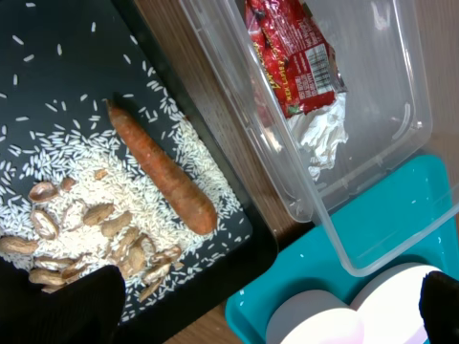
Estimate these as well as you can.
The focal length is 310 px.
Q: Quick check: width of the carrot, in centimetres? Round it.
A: 2
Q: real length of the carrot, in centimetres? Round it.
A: 12
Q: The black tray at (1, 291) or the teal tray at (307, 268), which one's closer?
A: black tray
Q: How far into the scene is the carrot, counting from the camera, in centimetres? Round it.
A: 24
